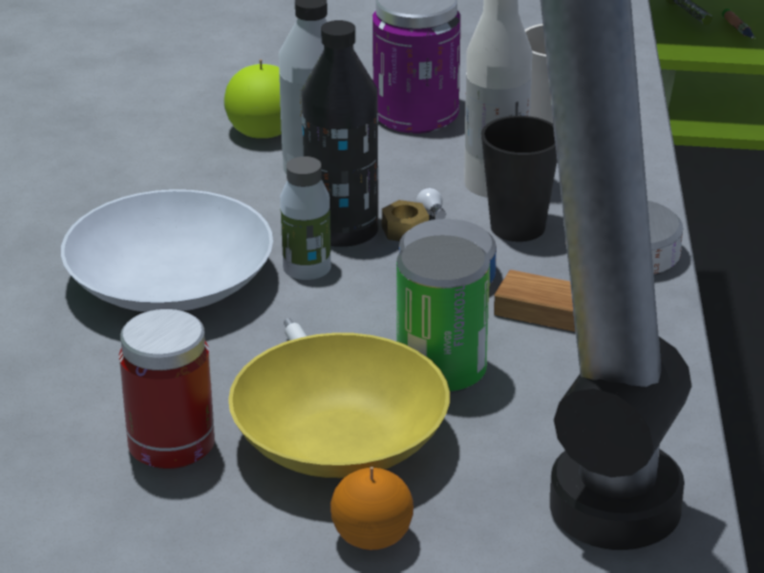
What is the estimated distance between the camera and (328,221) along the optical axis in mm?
1695

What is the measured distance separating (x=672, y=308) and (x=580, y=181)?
418 mm

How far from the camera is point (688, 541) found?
141.8 cm

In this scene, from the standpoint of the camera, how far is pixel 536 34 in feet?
6.373

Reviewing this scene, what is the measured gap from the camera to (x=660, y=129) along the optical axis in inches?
76.25

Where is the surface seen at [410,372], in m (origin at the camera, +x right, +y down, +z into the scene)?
(0.022, 0.069, 1.546)

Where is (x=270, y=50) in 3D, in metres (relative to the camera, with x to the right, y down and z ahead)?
(-0.120, -0.254, 2.088)

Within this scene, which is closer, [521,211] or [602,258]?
[602,258]

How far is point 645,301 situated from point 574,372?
27.2cm

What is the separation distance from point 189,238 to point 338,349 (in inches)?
9.93

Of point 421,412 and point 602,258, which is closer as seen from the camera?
point 602,258

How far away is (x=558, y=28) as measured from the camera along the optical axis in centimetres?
123.0

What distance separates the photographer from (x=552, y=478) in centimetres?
143.0

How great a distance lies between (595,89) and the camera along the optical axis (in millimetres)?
1242

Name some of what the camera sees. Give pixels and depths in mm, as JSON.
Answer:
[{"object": "nut", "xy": [402, 218], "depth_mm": 1786}, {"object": "bowl", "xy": [338, 403], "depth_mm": 1553}]

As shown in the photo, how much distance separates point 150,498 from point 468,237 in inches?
15.84

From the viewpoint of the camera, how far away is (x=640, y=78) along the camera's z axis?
2.028m
